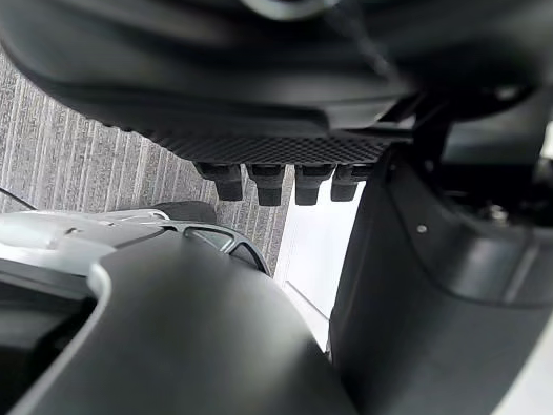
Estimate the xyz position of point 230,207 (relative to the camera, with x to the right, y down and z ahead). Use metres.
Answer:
(-0.094, 0.001, 0.652)

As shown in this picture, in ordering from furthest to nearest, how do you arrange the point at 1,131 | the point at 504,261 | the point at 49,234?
the point at 1,131, the point at 49,234, the point at 504,261

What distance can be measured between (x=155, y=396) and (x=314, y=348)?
0.040 meters

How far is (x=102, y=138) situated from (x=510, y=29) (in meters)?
0.657

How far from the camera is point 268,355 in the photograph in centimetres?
6.8

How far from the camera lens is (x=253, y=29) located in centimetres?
4.5

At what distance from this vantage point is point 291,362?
0.226 ft

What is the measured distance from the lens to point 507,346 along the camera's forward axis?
0.048 meters

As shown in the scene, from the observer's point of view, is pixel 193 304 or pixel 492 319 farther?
pixel 193 304

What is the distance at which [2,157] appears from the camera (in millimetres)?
562

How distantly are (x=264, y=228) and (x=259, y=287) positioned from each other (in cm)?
57.2

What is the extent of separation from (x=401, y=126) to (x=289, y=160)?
3.4cm

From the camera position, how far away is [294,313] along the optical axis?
9.1 centimetres

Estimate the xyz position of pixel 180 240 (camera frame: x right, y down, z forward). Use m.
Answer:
(-0.037, 0.013, 0.122)

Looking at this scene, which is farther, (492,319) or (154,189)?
(154,189)

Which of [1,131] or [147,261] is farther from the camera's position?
[1,131]

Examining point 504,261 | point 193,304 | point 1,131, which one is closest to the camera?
point 504,261

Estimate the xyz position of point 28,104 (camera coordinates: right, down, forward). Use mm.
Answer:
(-423, -174, 569)

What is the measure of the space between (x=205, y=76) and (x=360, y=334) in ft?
0.177

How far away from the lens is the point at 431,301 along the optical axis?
4.8 cm

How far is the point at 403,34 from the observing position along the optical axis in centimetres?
4.2

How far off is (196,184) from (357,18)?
2.010 ft

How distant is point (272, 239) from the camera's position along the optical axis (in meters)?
0.675
